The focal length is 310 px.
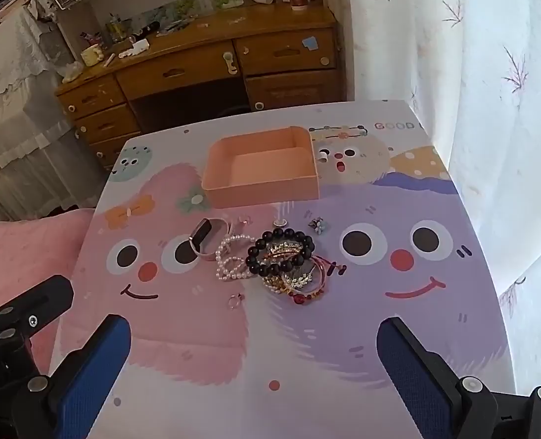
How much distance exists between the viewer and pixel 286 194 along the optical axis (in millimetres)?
463

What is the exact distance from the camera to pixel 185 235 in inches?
18.51

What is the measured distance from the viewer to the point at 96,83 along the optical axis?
101.8 cm

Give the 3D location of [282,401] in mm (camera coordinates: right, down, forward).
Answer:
(16, 205, 300)

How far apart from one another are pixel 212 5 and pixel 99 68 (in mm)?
651

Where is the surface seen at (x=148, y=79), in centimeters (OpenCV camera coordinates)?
(-46.5, -55.5, 102.9)

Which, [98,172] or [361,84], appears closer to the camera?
[361,84]

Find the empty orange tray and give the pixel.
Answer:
(260, 189)

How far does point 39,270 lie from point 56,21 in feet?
3.926

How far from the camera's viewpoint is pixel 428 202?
43.1 centimetres

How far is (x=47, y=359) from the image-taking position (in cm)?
52.3

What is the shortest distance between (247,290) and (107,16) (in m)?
1.682

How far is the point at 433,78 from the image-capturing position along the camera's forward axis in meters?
0.427

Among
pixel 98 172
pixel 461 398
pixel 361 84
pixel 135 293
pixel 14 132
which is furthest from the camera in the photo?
pixel 98 172

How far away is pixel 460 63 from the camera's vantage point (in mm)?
367

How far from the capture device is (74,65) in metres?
1.014

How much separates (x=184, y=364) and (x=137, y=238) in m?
0.241

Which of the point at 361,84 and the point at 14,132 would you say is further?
the point at 14,132
